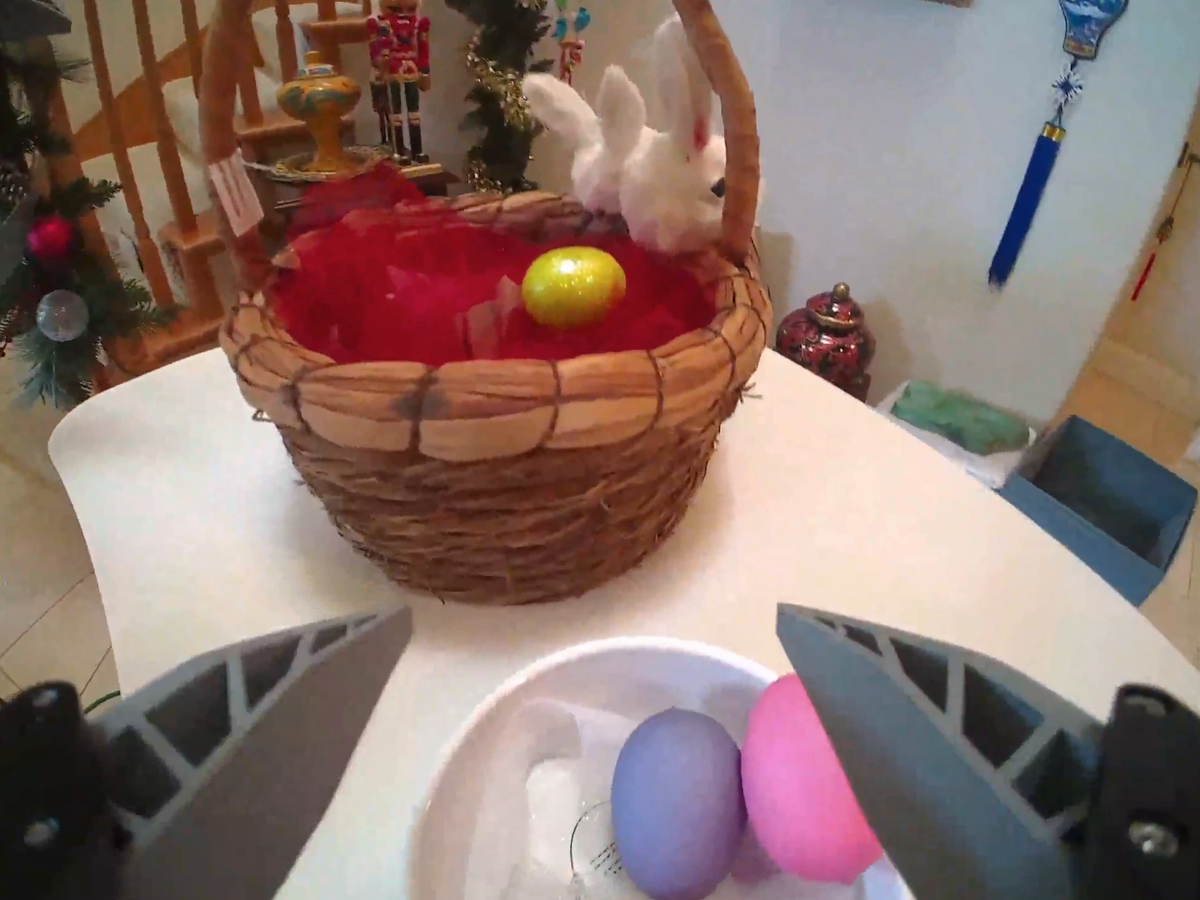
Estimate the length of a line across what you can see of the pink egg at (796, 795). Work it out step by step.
Physical span ≈ 4.9 cm
Opposite edges: (754, 706), (837, 883)
Apparent span = √((837 - 754)² + (883 - 706)²) = 195 px
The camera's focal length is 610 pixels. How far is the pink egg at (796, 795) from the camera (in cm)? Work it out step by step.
Depth = focal length × physical span / apparent span = 610 × 4.9 / 195 = 15.3 cm
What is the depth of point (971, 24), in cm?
100.6
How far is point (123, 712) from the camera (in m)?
0.070
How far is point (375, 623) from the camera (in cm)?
10.3
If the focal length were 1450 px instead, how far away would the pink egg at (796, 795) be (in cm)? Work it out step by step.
Depth = focal length × physical span / apparent span = 1450 × 4.9 / 195 = 36.4 cm
